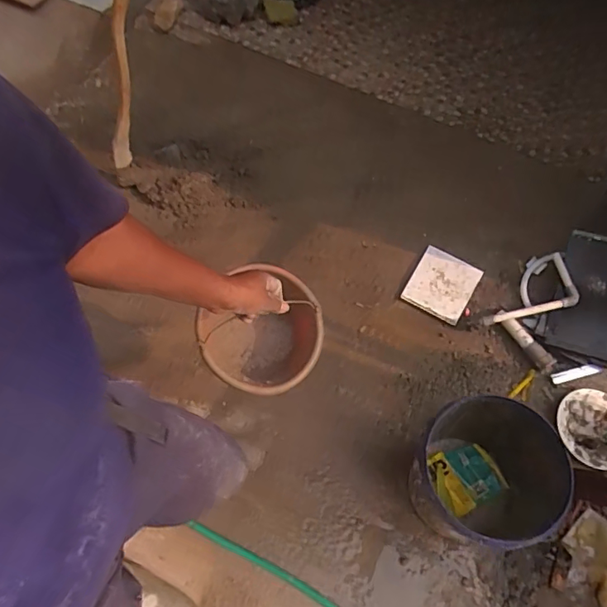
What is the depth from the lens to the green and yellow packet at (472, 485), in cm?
140.7
